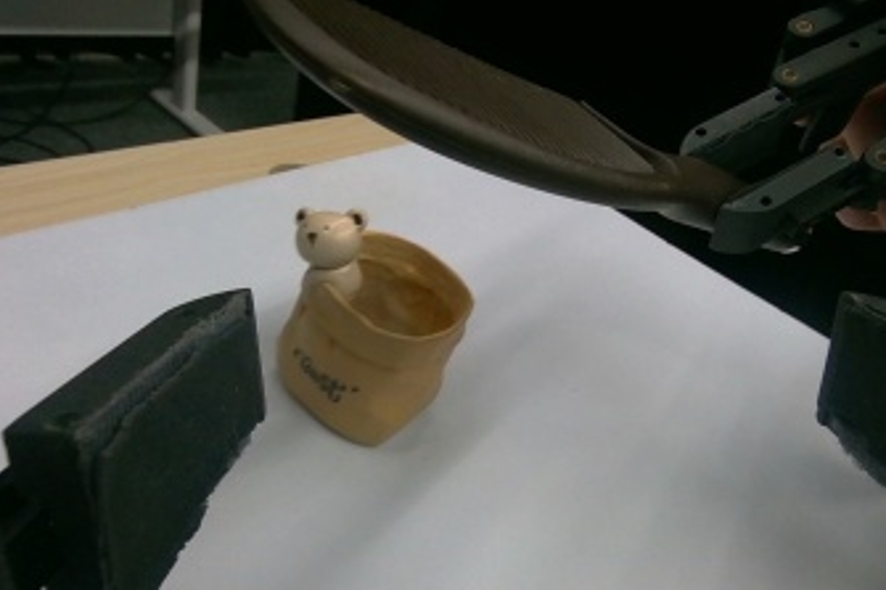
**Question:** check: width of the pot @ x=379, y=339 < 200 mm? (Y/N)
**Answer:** Y

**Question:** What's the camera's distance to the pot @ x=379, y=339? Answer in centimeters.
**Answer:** 24.0

